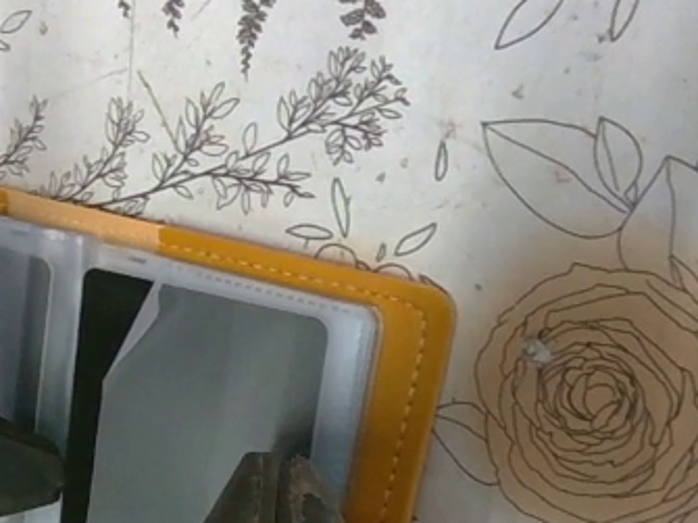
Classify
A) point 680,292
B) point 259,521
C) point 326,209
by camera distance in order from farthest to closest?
point 326,209 → point 680,292 → point 259,521

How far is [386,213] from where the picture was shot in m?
0.15

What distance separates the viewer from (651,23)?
0.13 meters

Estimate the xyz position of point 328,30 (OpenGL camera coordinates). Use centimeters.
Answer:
(-0.4, 3.8, -15.5)

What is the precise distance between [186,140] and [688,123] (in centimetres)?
8.6

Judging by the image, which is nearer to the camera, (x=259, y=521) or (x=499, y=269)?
(x=259, y=521)

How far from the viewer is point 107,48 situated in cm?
17.7

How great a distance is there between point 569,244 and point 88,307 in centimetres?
9.3

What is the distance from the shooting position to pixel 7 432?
0.17 m

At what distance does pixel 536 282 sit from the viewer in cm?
13.8

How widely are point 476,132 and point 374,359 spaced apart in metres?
0.04

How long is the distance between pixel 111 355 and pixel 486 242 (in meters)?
0.08

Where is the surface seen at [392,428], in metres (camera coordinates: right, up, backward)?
(0.007, -0.028, -0.148)

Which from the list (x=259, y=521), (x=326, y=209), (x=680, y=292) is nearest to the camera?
(x=259, y=521)

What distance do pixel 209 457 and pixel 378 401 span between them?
3.6 centimetres

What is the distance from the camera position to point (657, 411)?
13.0 cm

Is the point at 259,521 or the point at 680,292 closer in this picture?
the point at 259,521

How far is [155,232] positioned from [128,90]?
28mm

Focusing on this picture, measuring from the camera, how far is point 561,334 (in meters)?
0.14

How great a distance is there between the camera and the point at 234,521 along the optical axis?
106 millimetres

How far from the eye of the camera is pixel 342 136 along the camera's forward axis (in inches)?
6.04

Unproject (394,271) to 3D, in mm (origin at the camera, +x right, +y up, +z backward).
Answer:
(7, -2, -149)

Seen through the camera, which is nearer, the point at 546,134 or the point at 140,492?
the point at 546,134
